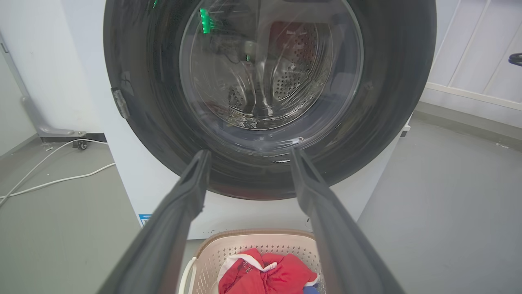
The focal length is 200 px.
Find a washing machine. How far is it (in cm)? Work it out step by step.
Location: (243, 79)
Edge pixels: (100, 119), (408, 119)
Apparent size = 408 - 100 = 308 px
True size: about 53.5 cm
Depth = focal length * true size / apparent size = 200 * 53.5 / 308 = 34.7 cm
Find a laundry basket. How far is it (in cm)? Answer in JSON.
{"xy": [283, 242], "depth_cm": 47.1}
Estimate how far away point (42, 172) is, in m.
0.798
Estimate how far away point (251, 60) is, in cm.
36.5
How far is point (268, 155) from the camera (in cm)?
40.2
